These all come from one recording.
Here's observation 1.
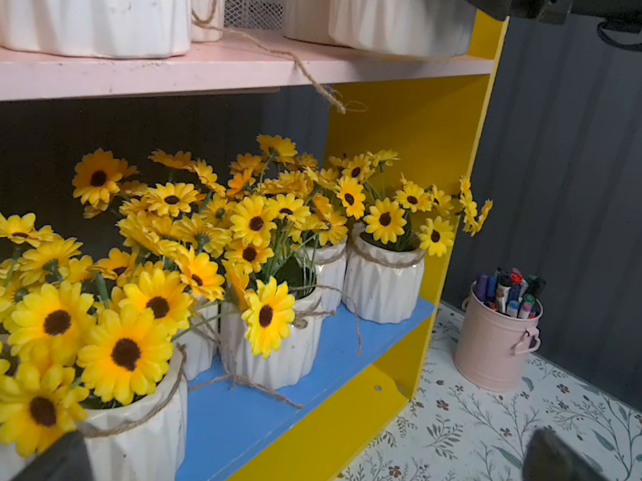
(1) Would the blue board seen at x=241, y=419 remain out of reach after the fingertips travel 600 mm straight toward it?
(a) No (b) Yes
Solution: (a)
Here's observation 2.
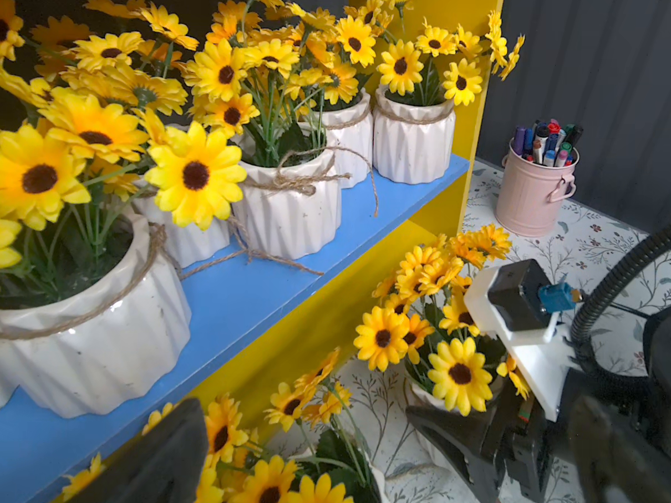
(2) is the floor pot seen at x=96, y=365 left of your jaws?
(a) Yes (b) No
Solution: (a)
